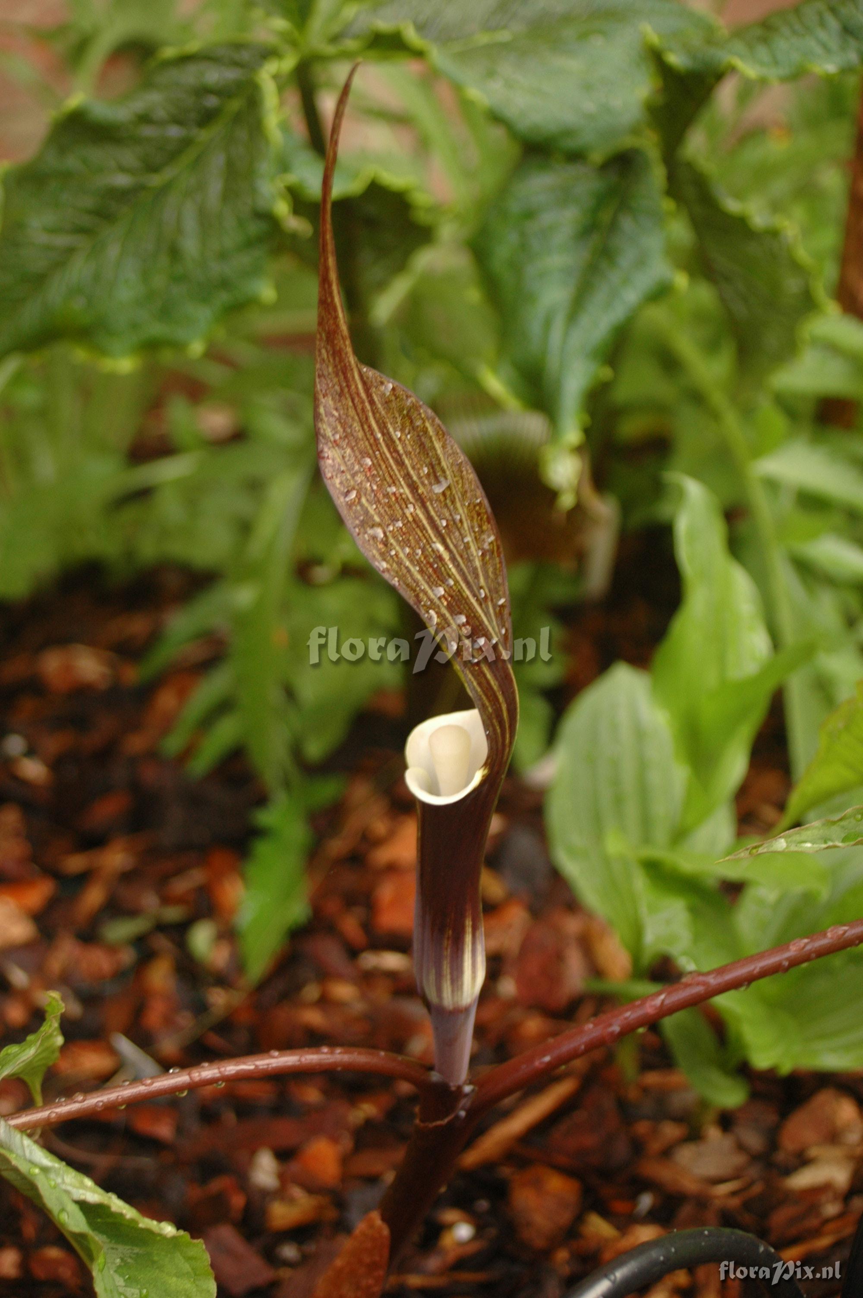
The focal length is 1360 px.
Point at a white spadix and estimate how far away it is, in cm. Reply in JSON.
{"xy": [445, 757], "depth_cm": 23.1}
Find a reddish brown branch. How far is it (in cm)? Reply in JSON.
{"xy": [230, 1074], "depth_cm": 22.8}
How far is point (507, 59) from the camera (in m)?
0.31
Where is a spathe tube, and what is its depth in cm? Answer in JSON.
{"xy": [455, 599], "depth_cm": 21.6}
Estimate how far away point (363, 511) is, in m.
0.21
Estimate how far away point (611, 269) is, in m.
0.32
